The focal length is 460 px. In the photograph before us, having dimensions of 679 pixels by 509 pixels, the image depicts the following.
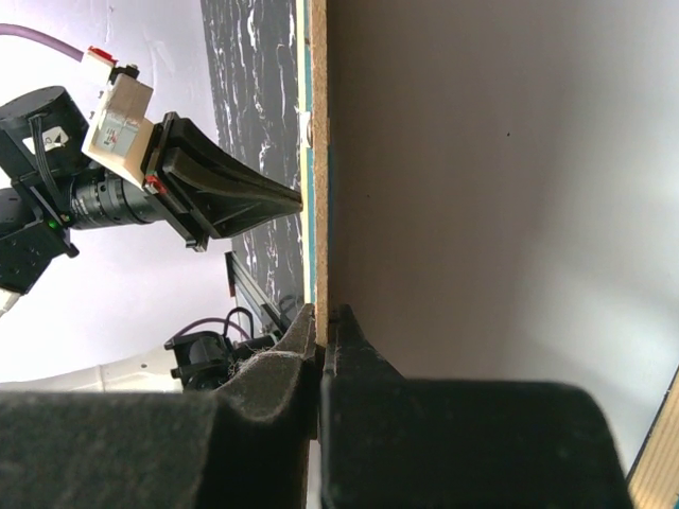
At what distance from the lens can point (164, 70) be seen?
738 mm

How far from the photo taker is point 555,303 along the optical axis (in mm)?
210

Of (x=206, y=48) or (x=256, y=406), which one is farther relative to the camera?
(x=206, y=48)

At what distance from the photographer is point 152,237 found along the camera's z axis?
2.675ft

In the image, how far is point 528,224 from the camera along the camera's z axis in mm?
216

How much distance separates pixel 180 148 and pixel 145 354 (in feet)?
1.040

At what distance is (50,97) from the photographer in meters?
0.355

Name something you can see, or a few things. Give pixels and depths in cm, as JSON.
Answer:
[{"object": "pale sheet", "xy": [538, 212], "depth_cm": 20.9}]

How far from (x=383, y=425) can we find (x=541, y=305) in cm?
20.9

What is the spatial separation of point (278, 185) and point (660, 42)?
0.302 metres

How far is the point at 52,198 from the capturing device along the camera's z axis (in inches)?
15.24

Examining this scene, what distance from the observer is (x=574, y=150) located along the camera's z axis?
18.7 centimetres

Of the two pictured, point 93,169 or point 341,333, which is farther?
point 93,169

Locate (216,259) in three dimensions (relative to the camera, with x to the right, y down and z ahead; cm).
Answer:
(-23.3, 1.0, 88.2)

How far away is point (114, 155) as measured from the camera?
32.3 cm

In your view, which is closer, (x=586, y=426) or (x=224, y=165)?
(x=586, y=426)

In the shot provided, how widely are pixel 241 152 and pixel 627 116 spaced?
56.6cm

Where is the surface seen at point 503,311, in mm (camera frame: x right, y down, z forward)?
(87, 30, 242)
